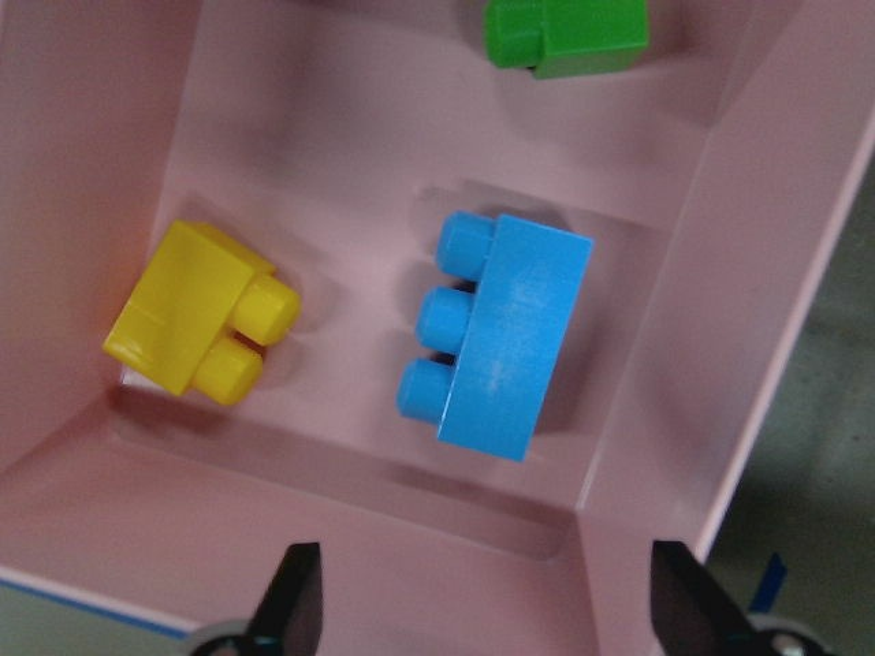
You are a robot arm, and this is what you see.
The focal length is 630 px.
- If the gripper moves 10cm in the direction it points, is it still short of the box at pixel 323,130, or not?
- yes
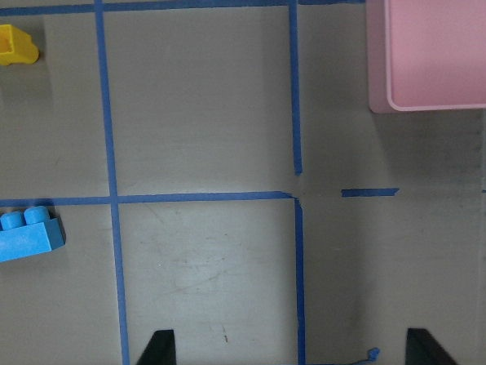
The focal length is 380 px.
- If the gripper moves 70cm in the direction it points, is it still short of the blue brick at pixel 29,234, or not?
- no
